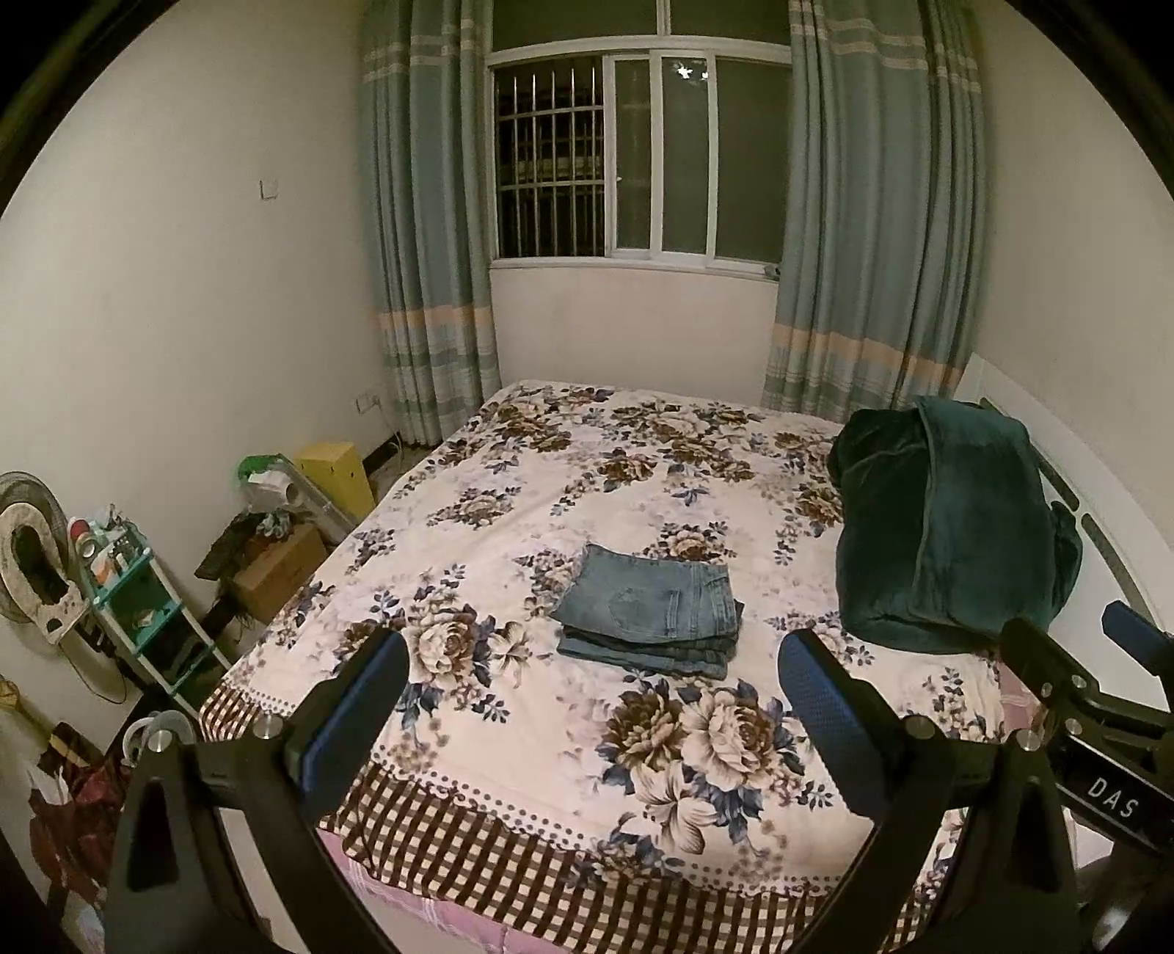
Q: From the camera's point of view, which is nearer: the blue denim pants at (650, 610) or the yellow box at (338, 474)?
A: The blue denim pants.
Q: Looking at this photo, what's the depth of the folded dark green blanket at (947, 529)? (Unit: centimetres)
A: 76.7 centimetres.
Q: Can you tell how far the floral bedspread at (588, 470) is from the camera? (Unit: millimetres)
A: 1387 millimetres.
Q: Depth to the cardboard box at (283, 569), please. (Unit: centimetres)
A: 144.4 centimetres.
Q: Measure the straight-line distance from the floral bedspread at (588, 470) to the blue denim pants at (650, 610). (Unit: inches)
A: 25.5 inches.
